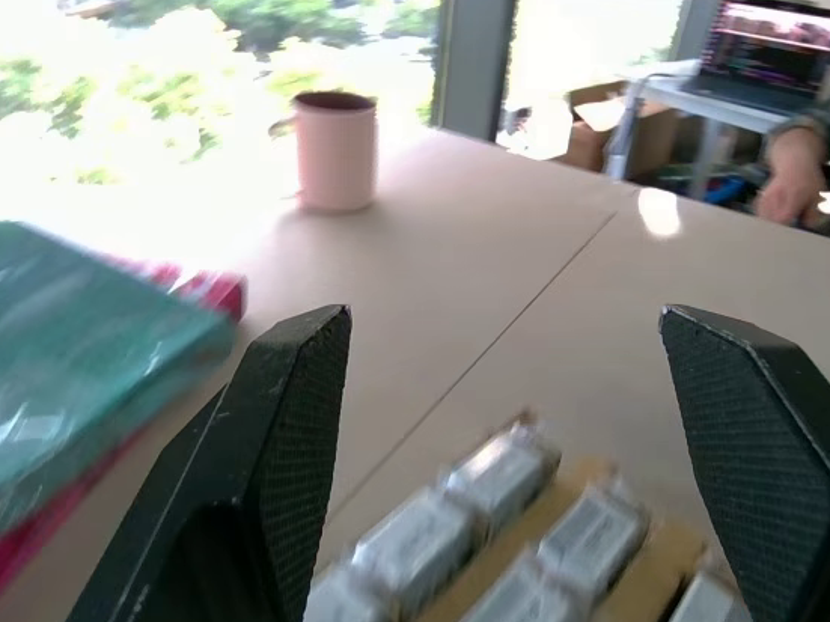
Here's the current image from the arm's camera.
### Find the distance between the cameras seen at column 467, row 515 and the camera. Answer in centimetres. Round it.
Approximately 22cm

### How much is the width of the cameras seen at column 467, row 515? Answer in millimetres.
Approximately 29mm

